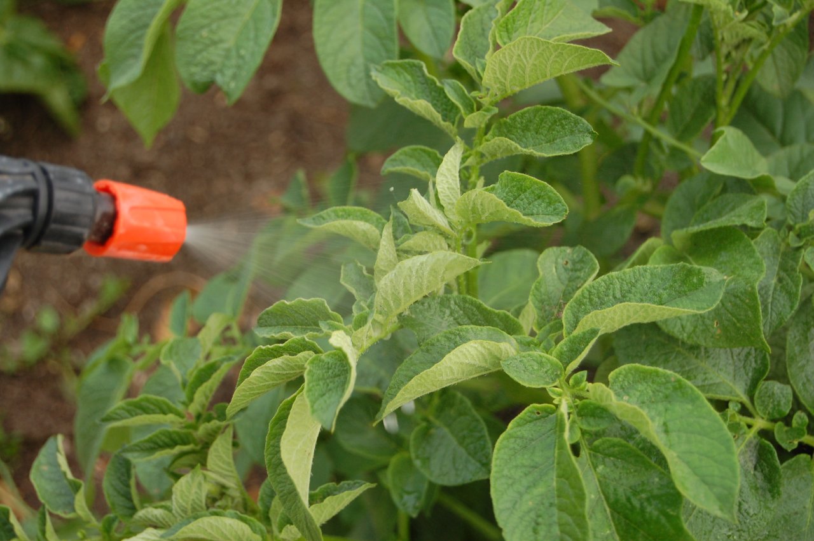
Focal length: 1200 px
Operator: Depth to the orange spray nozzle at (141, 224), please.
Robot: I'd say 44.2 cm.
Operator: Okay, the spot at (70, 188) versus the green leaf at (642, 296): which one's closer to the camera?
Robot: Closer: the green leaf at (642, 296)
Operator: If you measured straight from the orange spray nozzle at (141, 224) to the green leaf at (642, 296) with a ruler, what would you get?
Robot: About 19.3 cm.
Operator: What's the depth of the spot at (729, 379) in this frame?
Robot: Its depth is about 38.3 cm.
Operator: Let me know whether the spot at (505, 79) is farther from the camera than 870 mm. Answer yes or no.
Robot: no
